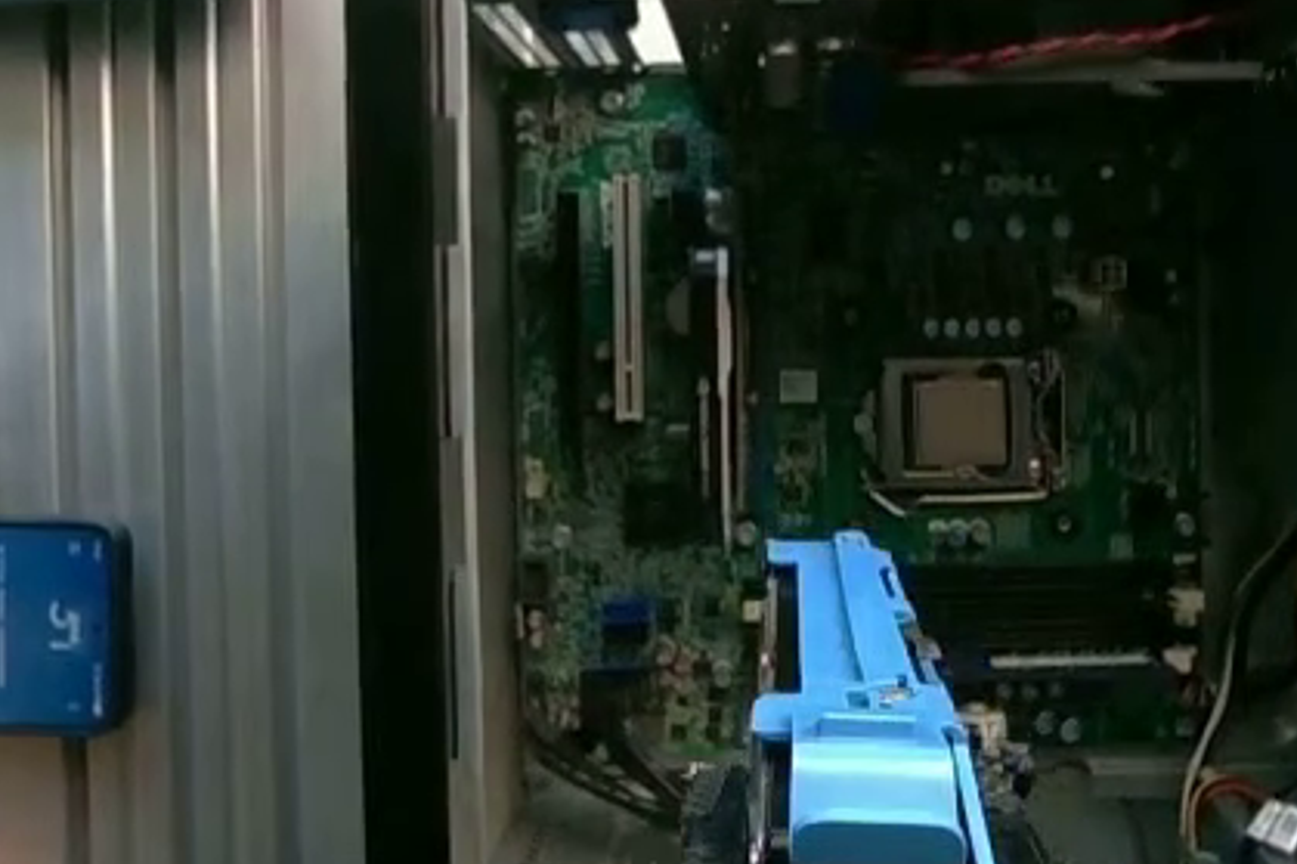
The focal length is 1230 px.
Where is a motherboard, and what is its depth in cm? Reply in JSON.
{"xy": [908, 320], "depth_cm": 43.6}
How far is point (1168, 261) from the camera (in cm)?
43.8
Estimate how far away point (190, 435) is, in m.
0.452
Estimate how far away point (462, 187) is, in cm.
28.7
